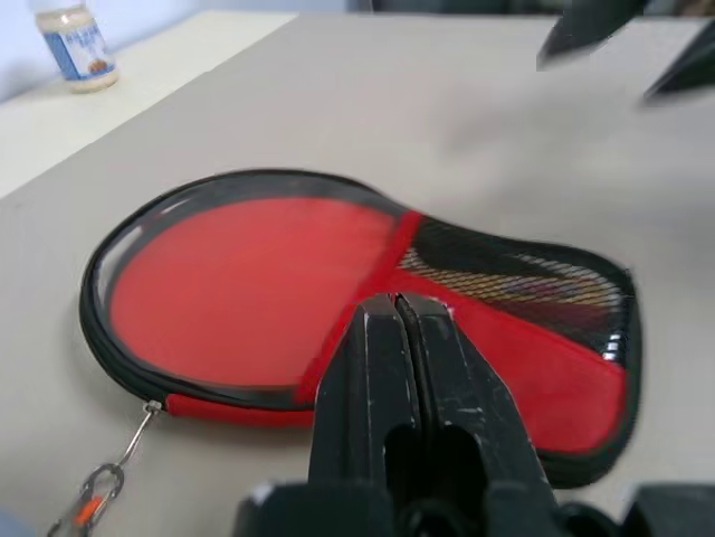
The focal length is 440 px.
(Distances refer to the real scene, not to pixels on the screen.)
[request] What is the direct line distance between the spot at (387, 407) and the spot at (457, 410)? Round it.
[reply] I'd say 1 centimetre.
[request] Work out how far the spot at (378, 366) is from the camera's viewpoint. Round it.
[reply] Looks like 7 centimetres.
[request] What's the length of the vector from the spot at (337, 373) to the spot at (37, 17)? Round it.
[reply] Somewhere around 70 centimetres.
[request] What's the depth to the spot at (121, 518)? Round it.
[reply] The depth is 17 centimetres.
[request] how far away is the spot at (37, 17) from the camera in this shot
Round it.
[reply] Its depth is about 54 centimetres.
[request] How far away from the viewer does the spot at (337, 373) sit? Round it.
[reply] Somewhere near 7 centimetres.
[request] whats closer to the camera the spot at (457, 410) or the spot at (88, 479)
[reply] That would be the spot at (457, 410).
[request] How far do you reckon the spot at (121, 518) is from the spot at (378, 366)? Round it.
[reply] I get 16 centimetres.
